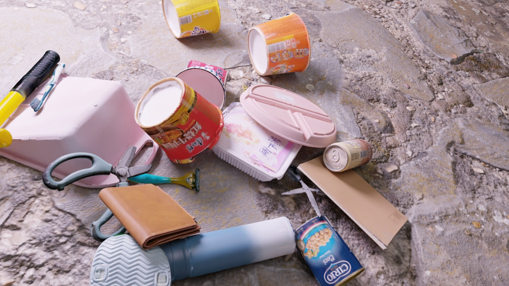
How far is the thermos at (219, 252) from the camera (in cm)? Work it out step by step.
Opposite edges: (168, 262), (293, 232)
Real size across the line of sight ≈ 20.6 cm
Size in the image = √((293 − 168)² + (262 − 232)²) = 129 px
Focal length ≈ 360 px
Depth = focal length × real size / size in the image = 360 × 20.6 / 129 = 57.5 cm
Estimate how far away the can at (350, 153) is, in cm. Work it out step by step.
Opposite edges: (322, 159), (372, 150)
Real size across the line of sight ≈ 10.5 cm
Size in the image = √((372 − 322)² + (159 − 150)²) = 51 px
Depth = focal length × real size / size in the image = 360 × 10.5 / 51 = 74.1 cm
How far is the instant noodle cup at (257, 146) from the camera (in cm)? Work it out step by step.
Opposite edges: (222, 111), (293, 160)
Real size across the line of sight ≈ 17.4 cm
Size in the image = √((293 − 222)² + (160 − 111)²) = 86 px
Depth = focal length × real size / size in the image = 360 × 17.4 / 86 = 72.8 cm
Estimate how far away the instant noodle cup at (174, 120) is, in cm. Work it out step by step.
Opposite edges: (152, 84), (211, 148)
Real size across the line of sight ≈ 15.9 cm
Size in the image = √((211 − 152)² + (148 − 84)²) = 87 px
Depth = focal length × real size / size in the image = 360 × 15.9 / 87 = 65.8 cm
